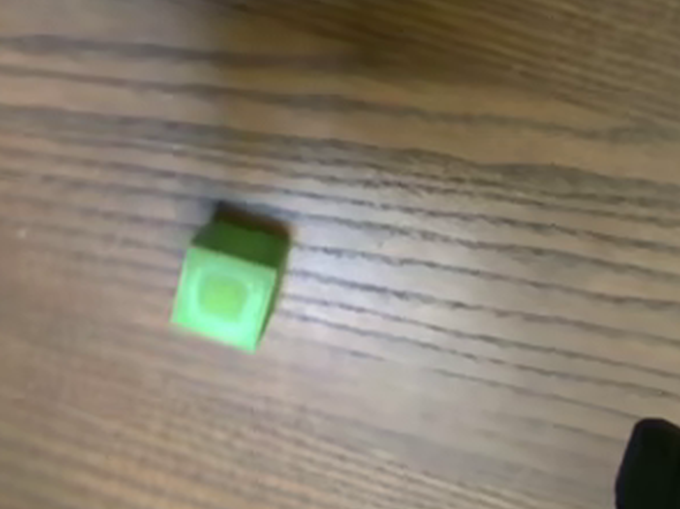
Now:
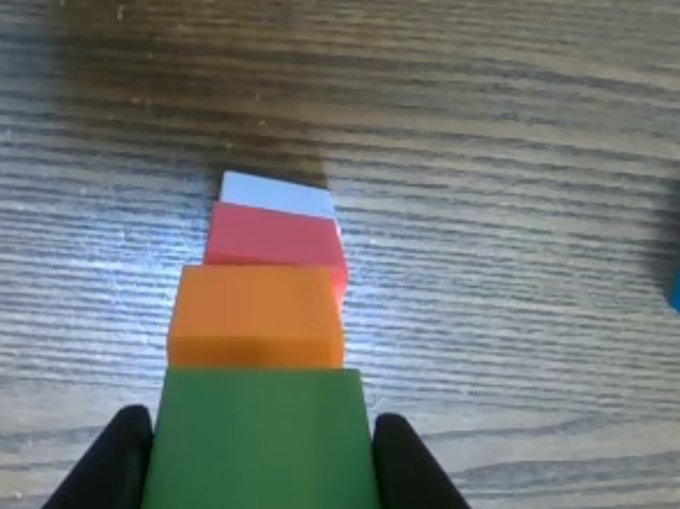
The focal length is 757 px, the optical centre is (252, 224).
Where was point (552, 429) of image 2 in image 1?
[598, 132]
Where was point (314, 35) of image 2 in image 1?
out of view
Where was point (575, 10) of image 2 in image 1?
out of view
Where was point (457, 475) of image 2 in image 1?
[491, 168]
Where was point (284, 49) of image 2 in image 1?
out of view
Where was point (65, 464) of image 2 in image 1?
[118, 81]
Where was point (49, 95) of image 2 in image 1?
out of view
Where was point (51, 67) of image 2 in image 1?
out of view
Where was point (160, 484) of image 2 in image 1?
moved
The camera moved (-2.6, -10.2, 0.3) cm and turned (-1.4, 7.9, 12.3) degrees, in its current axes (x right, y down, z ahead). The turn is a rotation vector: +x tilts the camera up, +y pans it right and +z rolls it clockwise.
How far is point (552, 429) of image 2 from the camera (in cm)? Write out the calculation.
In image 1: (598, 132)
Lens distortion: small
Corrected for the turn = (598, 132) rotated by (1.4, -7.9, -12.3) degrees = (453, 61)
Parallax in y = 61 - 429 = -368 px
Pixels from centre = 61 - 224 = -163 px
Depth = (focal length * move down - pixels from centre * move ahead) / parallax = (757 * (-10.2) - (-163) * 0.3) / (-368) = (-7721.4 - (-48.9)) / (-368) = -7672.5 / (-368) = 20.8 cm
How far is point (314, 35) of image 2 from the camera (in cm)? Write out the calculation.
In image 1: out of view, so can't triangulate
Estimated depth: about 17.1 cm
